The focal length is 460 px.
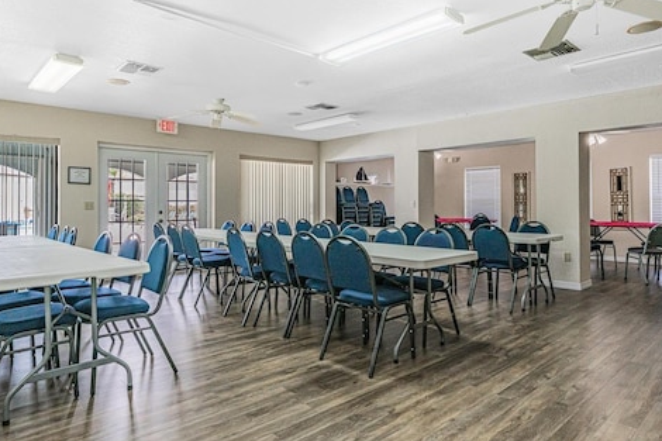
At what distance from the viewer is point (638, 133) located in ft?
29.0

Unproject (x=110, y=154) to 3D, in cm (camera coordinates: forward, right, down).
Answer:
(688, -344, -104)

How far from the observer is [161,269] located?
9.80ft

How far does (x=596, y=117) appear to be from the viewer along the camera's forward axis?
5.96 metres

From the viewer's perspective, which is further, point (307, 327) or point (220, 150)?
point (220, 150)

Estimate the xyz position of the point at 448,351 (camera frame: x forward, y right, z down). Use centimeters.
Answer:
(356, 88, 98)

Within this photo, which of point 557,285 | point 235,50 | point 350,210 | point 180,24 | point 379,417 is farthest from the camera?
point 350,210

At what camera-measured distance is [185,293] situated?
5.71m

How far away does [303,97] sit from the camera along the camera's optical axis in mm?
5915

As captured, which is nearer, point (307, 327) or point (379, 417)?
point (379, 417)

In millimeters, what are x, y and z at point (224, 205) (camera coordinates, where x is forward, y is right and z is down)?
(8157, -1941, -293)

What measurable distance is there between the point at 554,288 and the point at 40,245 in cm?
611

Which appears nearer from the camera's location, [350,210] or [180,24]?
[180,24]

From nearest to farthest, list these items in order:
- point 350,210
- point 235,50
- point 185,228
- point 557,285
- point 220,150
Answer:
point 235,50 → point 185,228 → point 557,285 → point 220,150 → point 350,210

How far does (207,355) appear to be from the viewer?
3.40m

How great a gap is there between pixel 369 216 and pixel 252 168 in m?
2.78

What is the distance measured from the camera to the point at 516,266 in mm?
5138

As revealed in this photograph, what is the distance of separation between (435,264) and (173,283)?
430cm

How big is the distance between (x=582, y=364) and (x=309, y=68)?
3467mm

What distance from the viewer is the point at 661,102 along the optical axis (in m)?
5.46

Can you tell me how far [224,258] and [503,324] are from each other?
3.08 metres

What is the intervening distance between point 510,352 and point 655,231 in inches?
194

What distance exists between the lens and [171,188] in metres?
7.60
